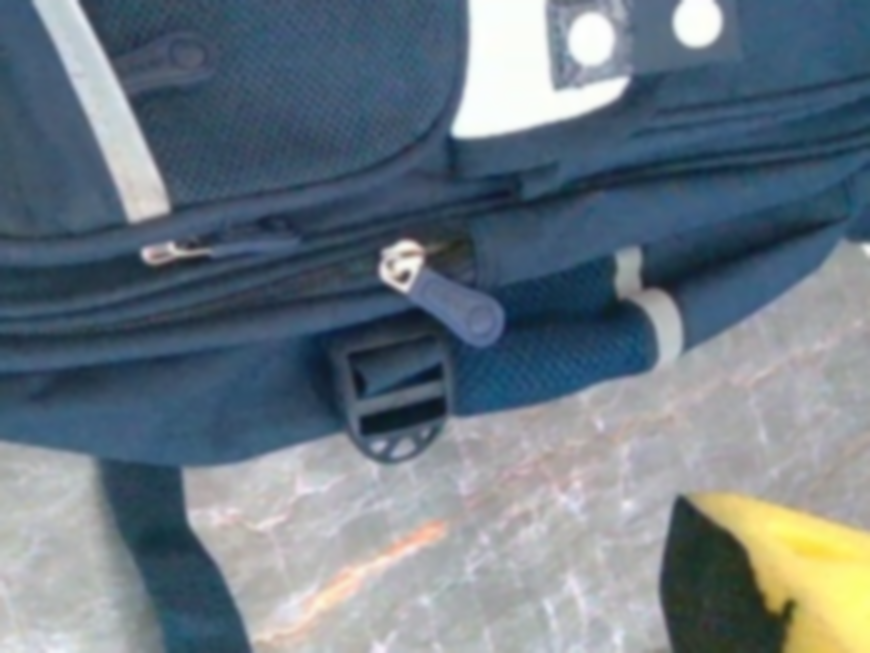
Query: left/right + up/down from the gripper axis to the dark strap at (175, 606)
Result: 3.4 cm left, then 14.2 cm down.
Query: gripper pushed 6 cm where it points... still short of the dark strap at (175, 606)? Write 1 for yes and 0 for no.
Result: 1
